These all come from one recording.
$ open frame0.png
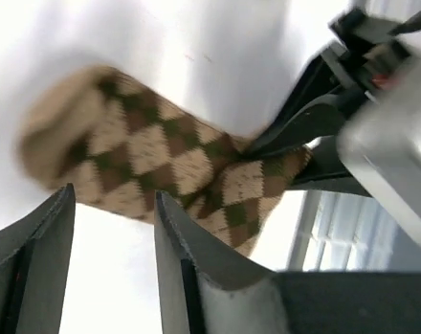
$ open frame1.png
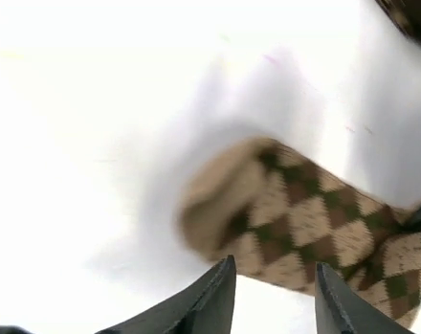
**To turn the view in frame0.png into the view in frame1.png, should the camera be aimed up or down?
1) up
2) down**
1

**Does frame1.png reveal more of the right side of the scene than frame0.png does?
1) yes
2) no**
2

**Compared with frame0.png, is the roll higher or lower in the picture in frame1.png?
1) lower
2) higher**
1

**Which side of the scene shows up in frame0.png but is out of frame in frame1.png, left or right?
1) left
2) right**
2

